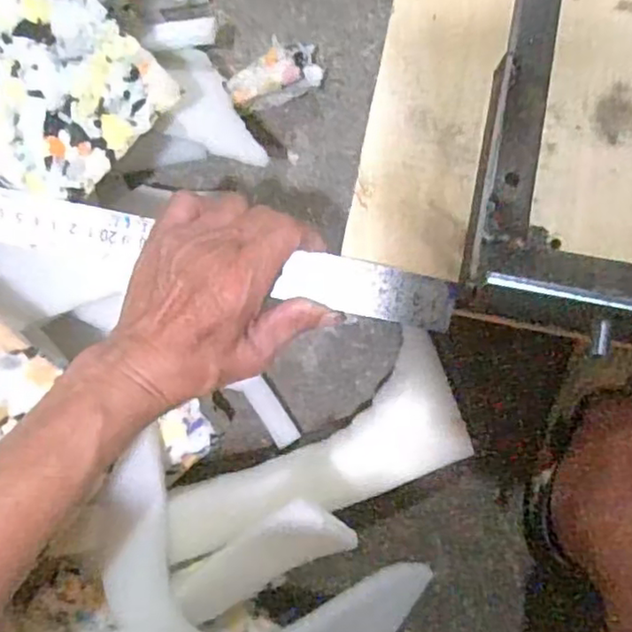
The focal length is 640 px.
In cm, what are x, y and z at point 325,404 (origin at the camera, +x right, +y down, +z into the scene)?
(0.7, 6.5, 47.4)

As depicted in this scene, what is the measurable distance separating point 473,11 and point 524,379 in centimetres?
24.5

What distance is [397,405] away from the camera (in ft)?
1.416

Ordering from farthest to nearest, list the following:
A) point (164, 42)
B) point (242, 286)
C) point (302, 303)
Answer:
point (164, 42) > point (302, 303) > point (242, 286)

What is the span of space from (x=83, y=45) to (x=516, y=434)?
14.75 inches

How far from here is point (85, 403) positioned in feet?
1.020

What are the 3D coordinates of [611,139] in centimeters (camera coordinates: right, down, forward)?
(17.1, -10.2, 37.7)

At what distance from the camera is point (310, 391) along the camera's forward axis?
1.552ft

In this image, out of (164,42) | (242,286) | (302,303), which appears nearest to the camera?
(242,286)

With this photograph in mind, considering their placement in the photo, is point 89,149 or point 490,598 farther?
point 490,598

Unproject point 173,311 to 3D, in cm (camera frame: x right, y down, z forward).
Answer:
(-7.4, -0.3, 33.0)

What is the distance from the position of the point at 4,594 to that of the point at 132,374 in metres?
0.110

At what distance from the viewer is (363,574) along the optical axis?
0.466 m

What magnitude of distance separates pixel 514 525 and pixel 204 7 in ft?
1.444

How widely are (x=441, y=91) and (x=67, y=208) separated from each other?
9.04 inches

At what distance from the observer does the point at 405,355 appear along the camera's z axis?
1.453 feet

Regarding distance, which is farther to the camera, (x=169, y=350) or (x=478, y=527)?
(x=478, y=527)

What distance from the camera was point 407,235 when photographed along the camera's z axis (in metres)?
0.371

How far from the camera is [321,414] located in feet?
1.554

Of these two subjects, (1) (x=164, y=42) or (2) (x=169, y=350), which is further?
(1) (x=164, y=42)

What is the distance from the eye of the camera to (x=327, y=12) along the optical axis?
0.471 meters

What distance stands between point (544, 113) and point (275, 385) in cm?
25.2

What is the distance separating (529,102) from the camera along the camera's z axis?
373 mm
